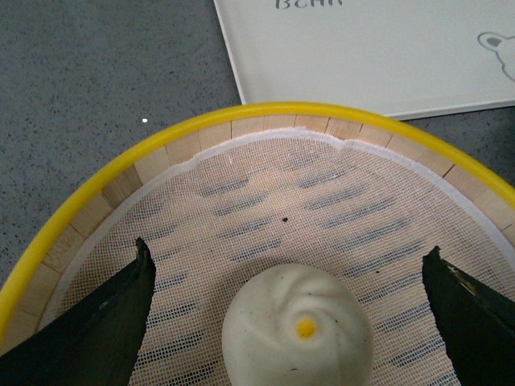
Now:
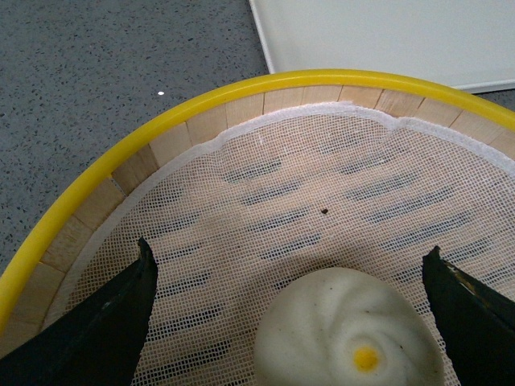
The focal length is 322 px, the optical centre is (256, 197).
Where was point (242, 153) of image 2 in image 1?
[215, 171]
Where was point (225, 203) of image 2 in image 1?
[200, 214]
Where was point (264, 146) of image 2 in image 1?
[233, 166]
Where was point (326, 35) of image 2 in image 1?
[292, 68]
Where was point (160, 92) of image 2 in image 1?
[144, 120]
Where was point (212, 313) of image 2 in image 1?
[187, 307]
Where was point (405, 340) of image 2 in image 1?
[339, 315]
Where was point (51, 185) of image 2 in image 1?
[44, 203]
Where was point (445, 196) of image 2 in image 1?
[386, 205]
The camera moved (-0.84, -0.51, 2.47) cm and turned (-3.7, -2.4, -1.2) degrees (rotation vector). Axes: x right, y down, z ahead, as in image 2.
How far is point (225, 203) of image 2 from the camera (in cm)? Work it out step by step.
In image 1: (200, 214)
Lens distortion: small
With the camera's turn undone = (200, 214) rotated by (3.7, 2.4, 1.2) degrees = (214, 192)
Shift in x = 214 - 225 = -11 px
Pixels from centre = 214 - 256 = -42 px
Depth = (focal length × move right - pixels from centre × move ahead) / shift = (322 × (-0.84) - (-42) × 2.47) / (-11) = (-270.48 - (-103.74)) / (-11) = -166.74 / (-11) = 15.2 cm
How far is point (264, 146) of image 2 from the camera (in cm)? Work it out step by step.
In image 1: (233, 166)
Lens distortion: small
With the camera's turn undone = (233, 166) rotated by (3.7, 2.4, 1.2) degrees = (247, 145)
Shift in x = 247 - 264 = -17 px
Pixels from centre = 247 - 256 = -9 px
Depth = (focal length × move right - pixels from centre × move ahead) / shift = (322 × (-0.84) - (-9) × 2.47) / (-17) = (-270.48 - (-22.23)) / (-17) = -248.25 / (-17) = 14.6 cm
